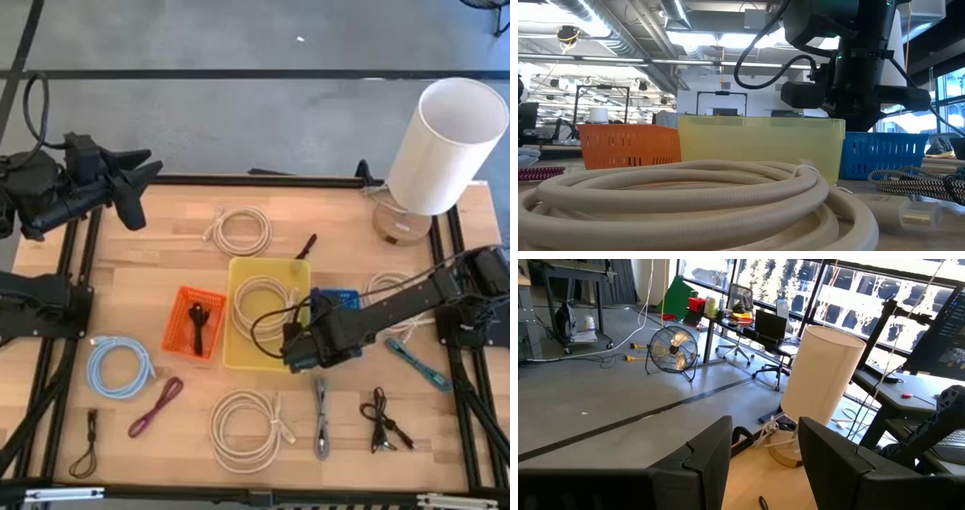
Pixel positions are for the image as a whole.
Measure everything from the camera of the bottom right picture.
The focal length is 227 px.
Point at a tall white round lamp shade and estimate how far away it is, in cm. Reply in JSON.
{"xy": [822, 374], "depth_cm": 55.9}
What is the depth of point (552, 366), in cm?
235.1
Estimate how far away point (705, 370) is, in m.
3.135
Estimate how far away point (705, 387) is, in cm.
273.2
